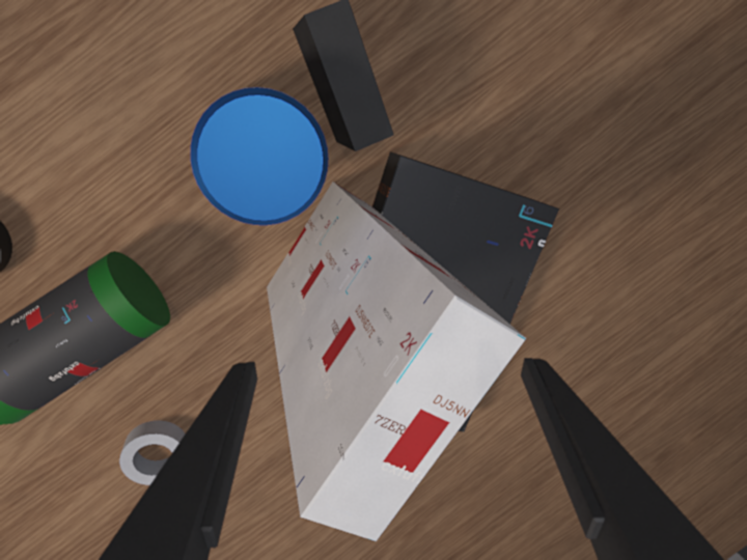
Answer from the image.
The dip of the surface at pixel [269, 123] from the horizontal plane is 0 deg.
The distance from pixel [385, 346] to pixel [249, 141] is 5.6 in.
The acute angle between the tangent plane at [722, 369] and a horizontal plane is 0 deg.
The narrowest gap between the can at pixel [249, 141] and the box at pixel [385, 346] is 1.1 in.
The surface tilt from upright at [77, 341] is 90 deg.
